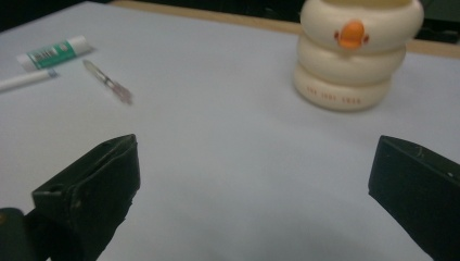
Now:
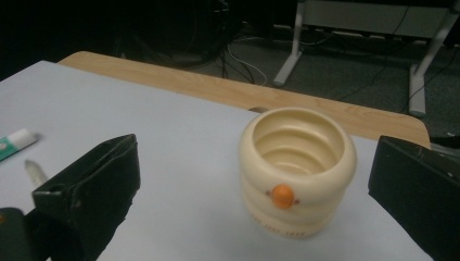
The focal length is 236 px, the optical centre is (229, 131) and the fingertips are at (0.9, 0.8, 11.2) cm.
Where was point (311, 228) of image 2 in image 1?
[369, 94]
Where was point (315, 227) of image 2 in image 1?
[373, 93]
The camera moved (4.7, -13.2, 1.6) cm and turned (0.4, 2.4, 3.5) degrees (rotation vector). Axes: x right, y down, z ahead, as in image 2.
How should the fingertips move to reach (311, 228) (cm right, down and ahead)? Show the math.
In image 1: (369, 94)
Lens distortion: small
Corrected for the turn = (369, 94) rotated by (-0.4, -2.4, -3.5) degrees = (353, 89)
Disparity in y = 89 - 228 = -139 px
Pixels from centre = 89 - 131 = -42 px
Depth = (focal length * move down - pixels from centre * move ahead) / disparity = (236 * (-13.2) - (-42) * 1.6) / (-139) = (-3115.2 - (-67.2)) / (-139) = -3048 / (-139) = 21.9 cm
Right of the camera = (x - centre x) * depth / focal length = (311 - 229) * 21.9 / 236 = 7.6 cm
Down from the camera = (y - centre y) * depth / focal length = (228 - 131) * 21.9 / 236 = 9.0 cm
From the fingertips = (right, down, depth) - fingertips = (7.6, 9.0, 21.9) - (0.9, 0.8, 11.2) = (6.7, 8.2, 10.7) cm
Would the fingertips close on that exact spot? no
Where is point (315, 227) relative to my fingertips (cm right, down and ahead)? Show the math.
In image 1: (373, 93)
Lens distortion: small
Corrected for the turn = (373, 93) rotated by (-0.4, -2.4, -3.5) degrees = (357, 87)
Disparity in y = 87 - 227 = -140 px
Pixels from centre = 87 - 131 = -44 px
Depth = (focal length * move down - pixels from centre * move ahead) / disparity = (236 * (-13.2) - (-44) * 1.6) / (-140) = (-3115.2 - (-70.4)) / (-140) = -3044.8 / (-140) = 21.7 cm
Right of the camera = (x - centre x) * depth / focal length = (315 - 229) * 21.7 / 236 = 7.9 cm
Down from the camera = (y - centre y) * depth / focal length = (227 - 131) * 21.7 / 236 = 8.8 cm
From the fingertips = (right, down, depth) - fingertips = (7.9, 8.8, 21.7) - (0.9, 0.8, 11.2) = (7.0, 8.0, 10.5) cm
Would the fingertips close on that exact spot? no
